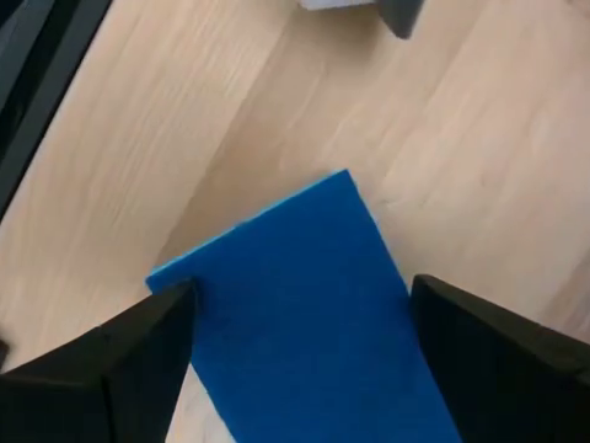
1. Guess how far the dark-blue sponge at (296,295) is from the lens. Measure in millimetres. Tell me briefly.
Around 102 mm.
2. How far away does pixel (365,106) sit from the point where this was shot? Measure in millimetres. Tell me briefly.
94 mm from the camera.
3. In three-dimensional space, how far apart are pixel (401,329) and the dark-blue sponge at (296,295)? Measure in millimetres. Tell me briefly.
29 mm
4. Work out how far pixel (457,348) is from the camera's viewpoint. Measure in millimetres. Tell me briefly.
About 86 mm from the camera.
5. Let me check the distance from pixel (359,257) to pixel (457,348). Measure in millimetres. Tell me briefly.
It comes to 30 mm.
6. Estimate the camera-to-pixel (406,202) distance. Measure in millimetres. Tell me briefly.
About 99 mm.
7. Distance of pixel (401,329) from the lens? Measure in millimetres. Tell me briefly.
Pixel (401,329) sits about 106 mm away.
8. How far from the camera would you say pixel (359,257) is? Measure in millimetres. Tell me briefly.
Roughly 102 mm from the viewpoint.
